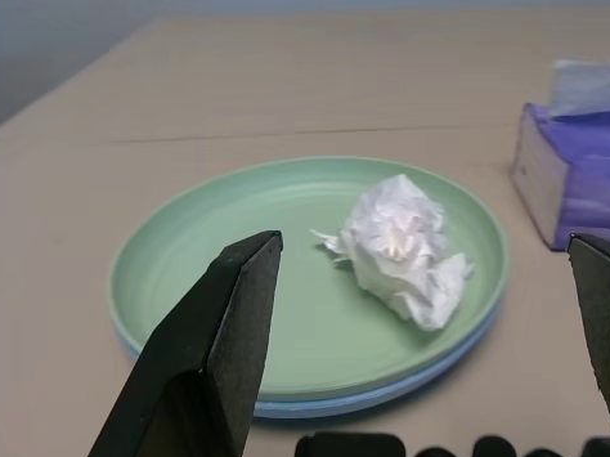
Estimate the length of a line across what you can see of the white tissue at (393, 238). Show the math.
Real size ≈ 6.6 cm
Edges: (358, 201), (456, 305)
Size in the image = sqrt((456 - 358)^2 + (305 - 201)^2) = 143 px
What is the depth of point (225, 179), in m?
0.314
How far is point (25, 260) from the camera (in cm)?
29.4
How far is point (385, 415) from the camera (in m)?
0.201
